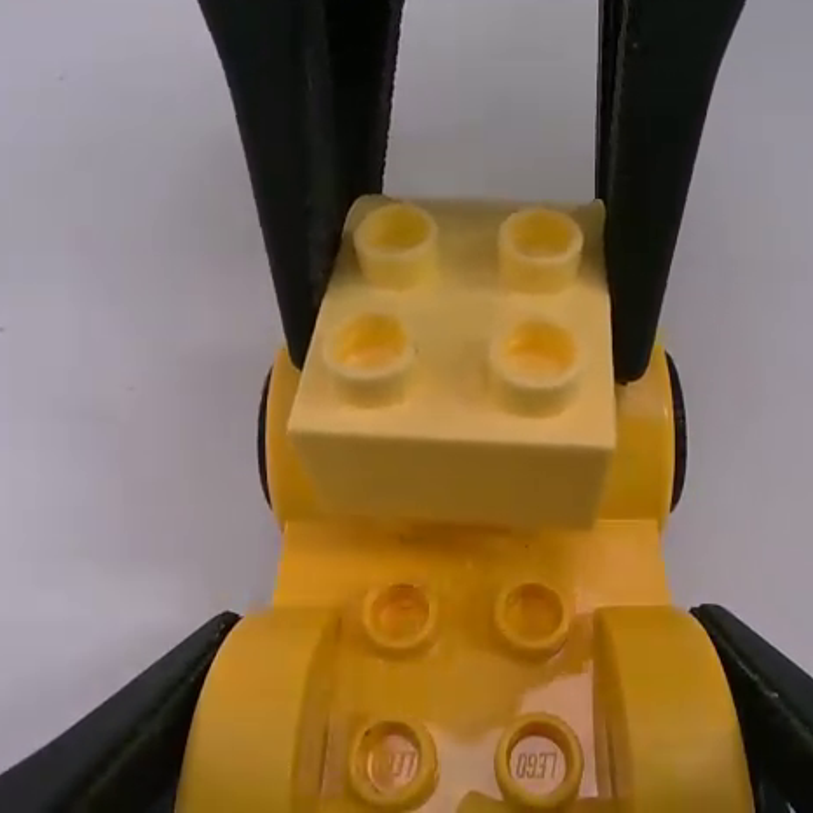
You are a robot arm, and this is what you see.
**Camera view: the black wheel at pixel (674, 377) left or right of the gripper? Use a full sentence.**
The black wheel at pixel (674, 377) is positioned to the gripper's right.

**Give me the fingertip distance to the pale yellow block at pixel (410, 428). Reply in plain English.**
Straight-line range from the fingertips to the pale yellow block at pixel (410, 428): 4.0 centimetres.

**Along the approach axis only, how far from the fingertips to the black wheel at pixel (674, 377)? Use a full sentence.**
The forward offset of the black wheel at pixel (674, 377) from the gripper's fingertips along the gripper's pointing direction is 2.0 centimetres.

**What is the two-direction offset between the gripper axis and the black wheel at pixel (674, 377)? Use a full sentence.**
Aligning the claw with the black wheel at pixel (674, 377) in the end effector's frame takes 2.9 centimetres to the right and 3.2 centimetres up.

